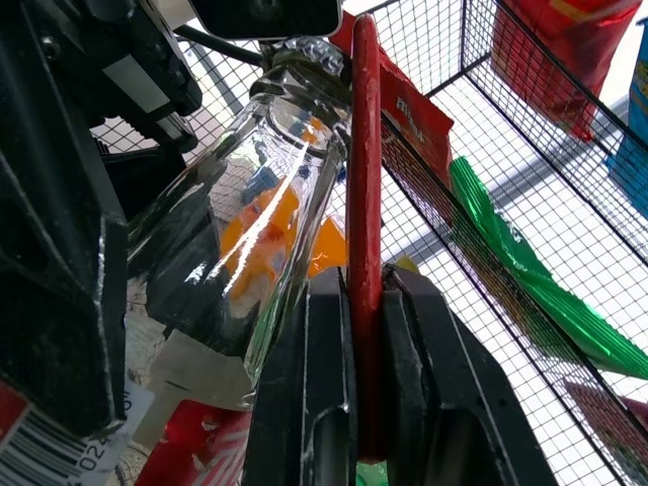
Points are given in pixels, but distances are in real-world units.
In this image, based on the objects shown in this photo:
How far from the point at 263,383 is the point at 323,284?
0.079ft

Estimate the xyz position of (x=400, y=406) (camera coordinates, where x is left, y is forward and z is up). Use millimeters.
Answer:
(-12, 60, -25)

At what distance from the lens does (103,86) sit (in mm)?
97

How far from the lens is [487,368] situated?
63mm

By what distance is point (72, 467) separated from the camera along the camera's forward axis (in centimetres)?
6.9

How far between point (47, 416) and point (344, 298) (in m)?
0.055

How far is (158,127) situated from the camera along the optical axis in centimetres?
11.7

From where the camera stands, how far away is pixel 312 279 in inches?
3.23

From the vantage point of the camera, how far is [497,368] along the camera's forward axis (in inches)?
2.48

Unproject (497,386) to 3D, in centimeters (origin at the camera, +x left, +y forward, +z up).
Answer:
(-2.7, 6.1, -2.2)

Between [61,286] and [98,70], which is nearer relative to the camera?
[61,286]

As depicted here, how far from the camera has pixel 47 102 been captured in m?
0.066

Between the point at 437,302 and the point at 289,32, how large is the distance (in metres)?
0.095

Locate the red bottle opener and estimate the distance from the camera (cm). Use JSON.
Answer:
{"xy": [365, 204], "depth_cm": 7.6}

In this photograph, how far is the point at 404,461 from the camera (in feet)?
0.200

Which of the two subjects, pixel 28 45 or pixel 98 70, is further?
pixel 98 70
